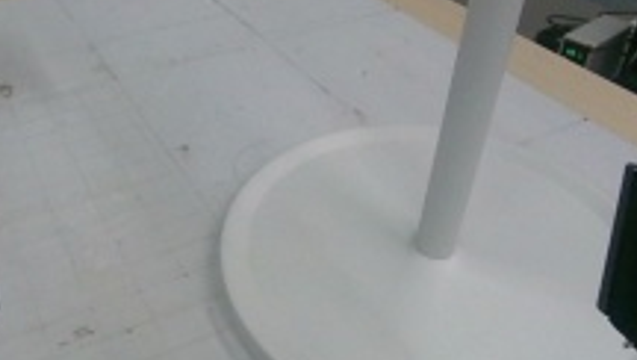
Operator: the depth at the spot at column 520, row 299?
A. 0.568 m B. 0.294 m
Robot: B. 0.294 m
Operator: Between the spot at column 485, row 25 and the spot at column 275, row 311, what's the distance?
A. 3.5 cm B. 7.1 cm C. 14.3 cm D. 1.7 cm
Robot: C. 14.3 cm
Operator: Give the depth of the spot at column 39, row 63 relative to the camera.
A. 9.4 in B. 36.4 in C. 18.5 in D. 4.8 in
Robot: C. 18.5 in
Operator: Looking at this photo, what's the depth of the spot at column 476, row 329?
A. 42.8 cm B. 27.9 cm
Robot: B. 27.9 cm
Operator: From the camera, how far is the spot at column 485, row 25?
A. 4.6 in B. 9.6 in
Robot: B. 9.6 in
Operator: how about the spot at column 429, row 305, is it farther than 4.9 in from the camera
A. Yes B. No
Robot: A. Yes
